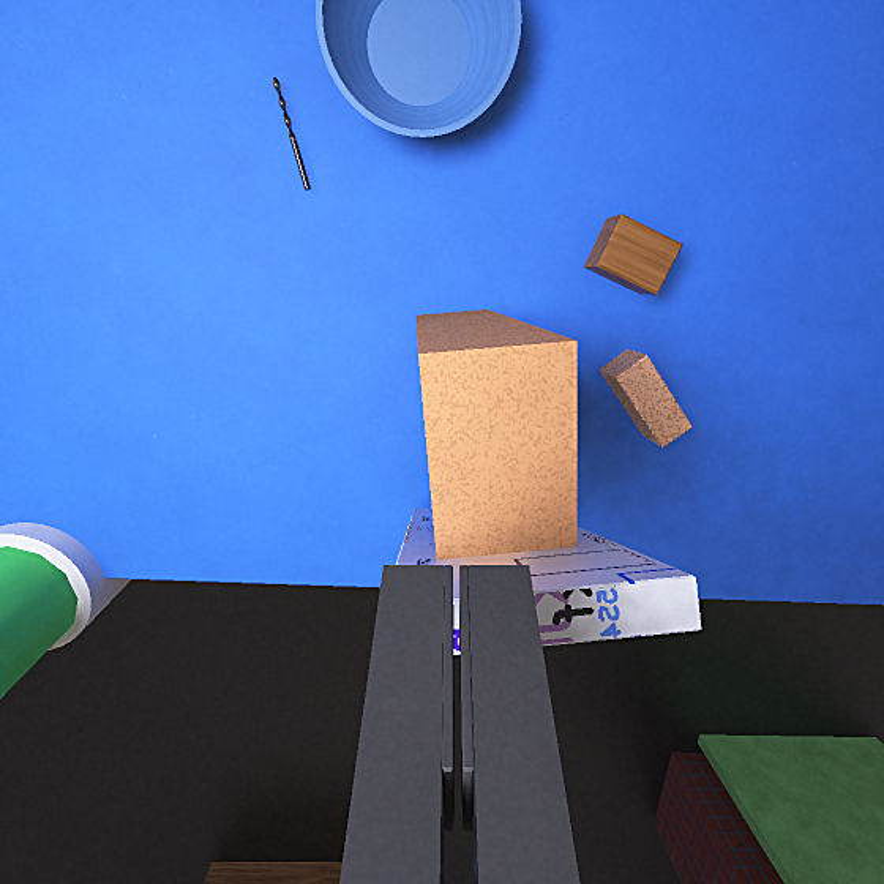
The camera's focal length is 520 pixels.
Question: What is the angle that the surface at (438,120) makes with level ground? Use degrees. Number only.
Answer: 58

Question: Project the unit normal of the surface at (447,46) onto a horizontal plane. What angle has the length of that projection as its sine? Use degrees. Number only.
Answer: 0

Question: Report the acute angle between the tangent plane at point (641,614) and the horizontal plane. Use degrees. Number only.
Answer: 19

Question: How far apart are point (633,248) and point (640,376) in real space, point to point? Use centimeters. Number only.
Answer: 7.3

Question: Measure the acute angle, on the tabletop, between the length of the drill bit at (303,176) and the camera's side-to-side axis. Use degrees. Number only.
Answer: 76

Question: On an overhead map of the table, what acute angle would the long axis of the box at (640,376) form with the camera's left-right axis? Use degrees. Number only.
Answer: 53

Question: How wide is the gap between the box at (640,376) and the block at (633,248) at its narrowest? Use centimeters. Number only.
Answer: 3.4

